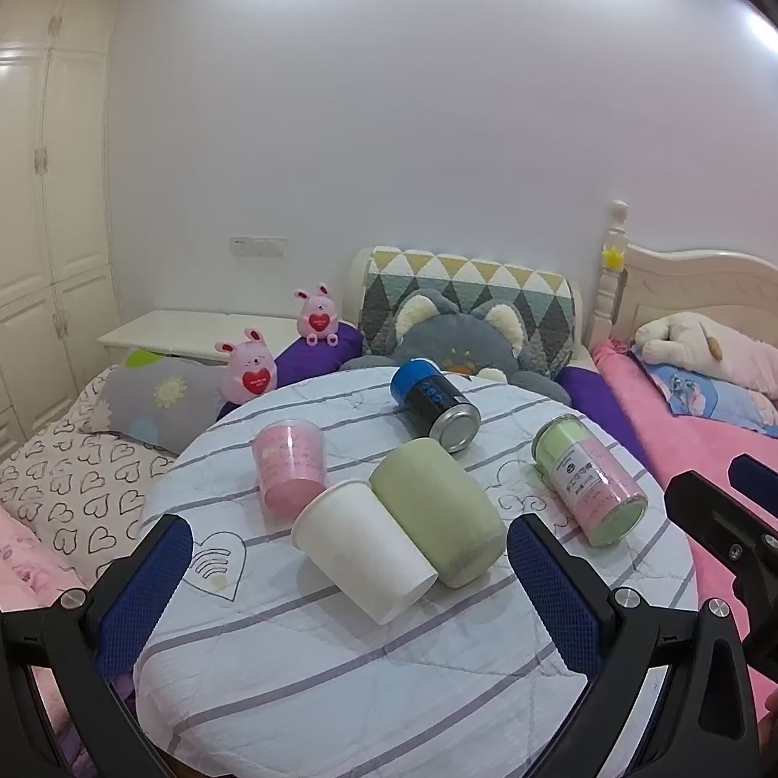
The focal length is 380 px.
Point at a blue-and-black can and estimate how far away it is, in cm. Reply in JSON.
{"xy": [446, 417], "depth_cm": 37.3}
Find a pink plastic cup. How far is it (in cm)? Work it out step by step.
Pixel: (288, 450)
Edges: (258, 474), (324, 462)
Size in the image = √((324 − 258)² + (474 − 462)²) = 67 px
Physical size ≈ 5.6 cm
Distance from the camera = focal length × physical size / size in the image = 380 × 5.6 / 67 = 31.8 cm
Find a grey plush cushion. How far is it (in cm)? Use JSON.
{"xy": [158, 400], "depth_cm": 106.3}
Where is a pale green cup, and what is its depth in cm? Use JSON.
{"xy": [440, 506], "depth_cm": 25.4}
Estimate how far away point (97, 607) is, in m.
0.061
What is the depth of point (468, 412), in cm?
37.8
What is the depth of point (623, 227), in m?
0.885
